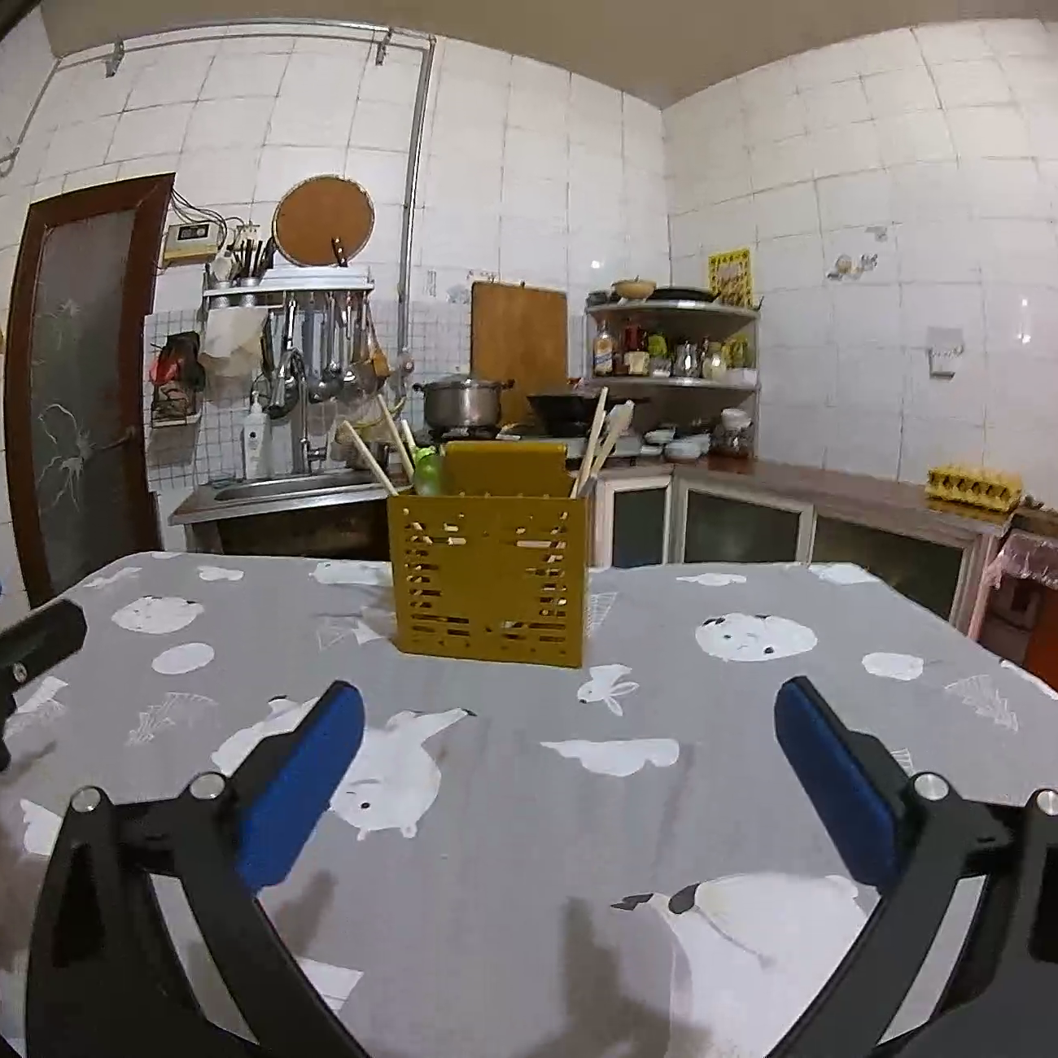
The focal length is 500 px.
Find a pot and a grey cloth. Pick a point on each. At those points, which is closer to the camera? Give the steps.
Pot: pixel (464, 404), depth: about 142.4 cm
Grey cloth: pixel (728, 774), depth: about 24.7 cm
Compare the depths: 24.7 < 142.4
Closer to the camera: grey cloth
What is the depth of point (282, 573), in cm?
53.4
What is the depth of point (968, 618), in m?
0.89
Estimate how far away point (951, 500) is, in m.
1.14
